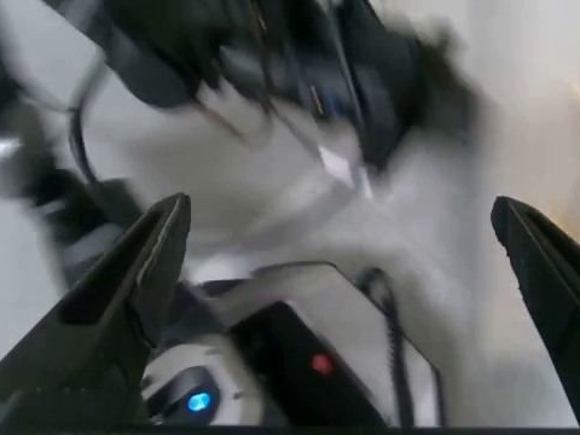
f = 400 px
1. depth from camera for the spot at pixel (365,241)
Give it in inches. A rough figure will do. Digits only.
35
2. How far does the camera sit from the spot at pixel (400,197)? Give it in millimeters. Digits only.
898
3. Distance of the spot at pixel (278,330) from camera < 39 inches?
yes
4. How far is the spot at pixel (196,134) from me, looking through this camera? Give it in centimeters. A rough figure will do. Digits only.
83
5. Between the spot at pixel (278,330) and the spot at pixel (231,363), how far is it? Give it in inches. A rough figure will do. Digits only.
8
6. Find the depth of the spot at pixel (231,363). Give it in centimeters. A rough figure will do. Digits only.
59
